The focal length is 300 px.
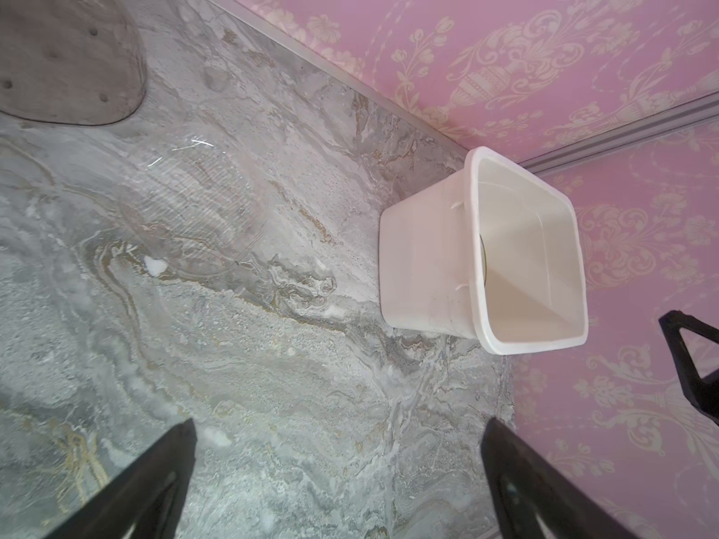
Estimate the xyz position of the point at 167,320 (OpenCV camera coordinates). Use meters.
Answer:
(-0.195, 0.048, 0.294)

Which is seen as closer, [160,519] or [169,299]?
[160,519]

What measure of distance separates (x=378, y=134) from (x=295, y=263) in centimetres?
27.5

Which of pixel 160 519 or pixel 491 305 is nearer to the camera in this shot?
pixel 160 519

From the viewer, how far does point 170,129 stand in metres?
0.31

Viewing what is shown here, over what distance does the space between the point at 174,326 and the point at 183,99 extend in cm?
23.5

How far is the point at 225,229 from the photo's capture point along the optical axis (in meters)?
0.34

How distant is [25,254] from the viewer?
0.759 ft

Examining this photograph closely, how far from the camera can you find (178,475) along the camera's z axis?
0.08m

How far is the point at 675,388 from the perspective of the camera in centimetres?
58.0

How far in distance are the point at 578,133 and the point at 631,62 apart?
0.586ft

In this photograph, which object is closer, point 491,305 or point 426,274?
point 426,274

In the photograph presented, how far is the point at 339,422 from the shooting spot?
1.348ft

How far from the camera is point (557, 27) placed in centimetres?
44.3

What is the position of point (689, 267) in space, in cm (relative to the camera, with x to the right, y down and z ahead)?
(58.5, -0.5, 58.4)

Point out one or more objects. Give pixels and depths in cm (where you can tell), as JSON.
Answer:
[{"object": "smoky glass plate", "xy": [36, 61]}, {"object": "deep white rectangular plastic bin", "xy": [423, 267], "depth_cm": 41.1}, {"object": "clear glass plate", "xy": [190, 214]}]

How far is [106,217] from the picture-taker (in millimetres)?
269

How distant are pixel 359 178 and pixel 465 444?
0.49 meters
